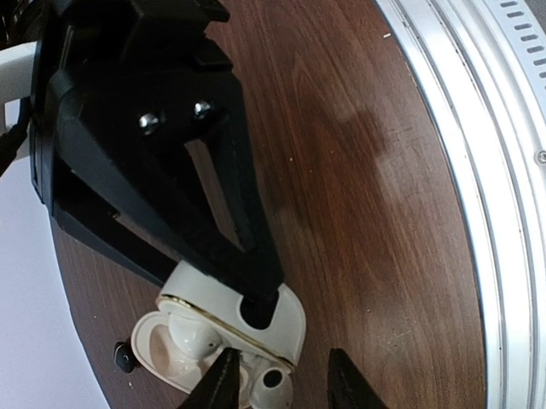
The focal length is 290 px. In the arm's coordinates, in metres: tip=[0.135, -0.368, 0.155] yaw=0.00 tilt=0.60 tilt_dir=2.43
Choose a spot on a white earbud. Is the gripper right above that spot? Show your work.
White earbud: pixel (196, 338)
Going straight down, the gripper lands at: (283, 361)
Error right in the image ~ -0.015 m
Error up in the image ~ 0.018 m
Image right, in the arm's axes = (cos(yaw), sin(yaw)) = (cos(0.00), sin(0.00)) = (1.000, 0.000)
Image up, in the arm's axes = (-sin(yaw), cos(yaw)) = (0.000, 1.000)
Move = error right * image right + error up * image up = -0.015 * (1.000, 0.000) + 0.018 * (0.000, 1.000) = (-0.015, 0.018) m
New position = tip + move = (0.135, -0.368) + (-0.015, 0.018) = (0.120, -0.350) m
Distance to move = sqrt((-0.015)**2 + 0.018**2) = 0.023 m
Lined up (within 0.02 m)? 0.023 >= 0.02, so no
